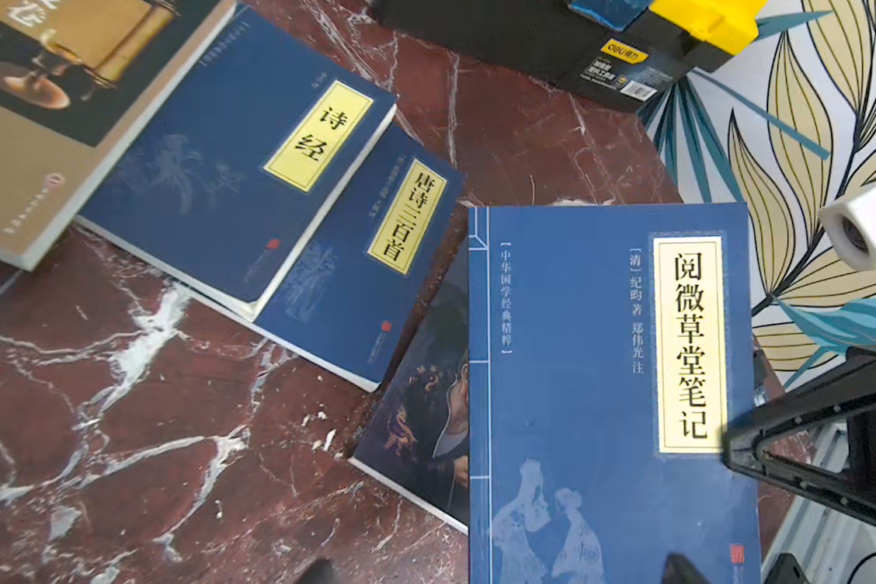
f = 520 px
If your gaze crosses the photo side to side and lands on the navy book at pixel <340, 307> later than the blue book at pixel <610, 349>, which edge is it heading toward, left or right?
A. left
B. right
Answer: A
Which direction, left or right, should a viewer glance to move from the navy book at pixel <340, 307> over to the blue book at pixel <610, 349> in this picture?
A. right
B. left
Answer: A
